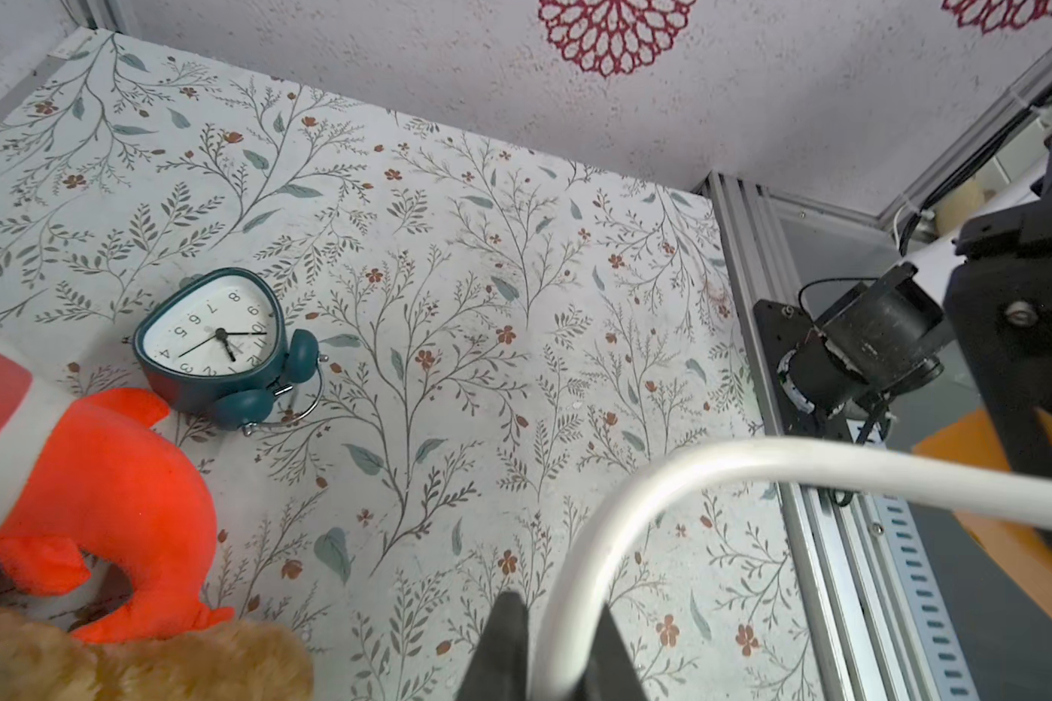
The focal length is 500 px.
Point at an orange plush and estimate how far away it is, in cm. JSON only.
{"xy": [22, 474], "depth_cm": 23.3}
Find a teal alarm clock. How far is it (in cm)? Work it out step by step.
Position in the image: (217, 359)
Opposite edges: (172, 295), (273, 407)
Size in pixels = √((273 - 172)² + (407 - 295)²) = 151 px
Real size ≈ 9.3 cm
Distance from the camera = focal length × real size / size in pixels = 500 × 9.3 / 151 = 30.8 cm
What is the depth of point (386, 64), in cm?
59.3
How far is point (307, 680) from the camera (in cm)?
24.9
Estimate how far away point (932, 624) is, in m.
0.41
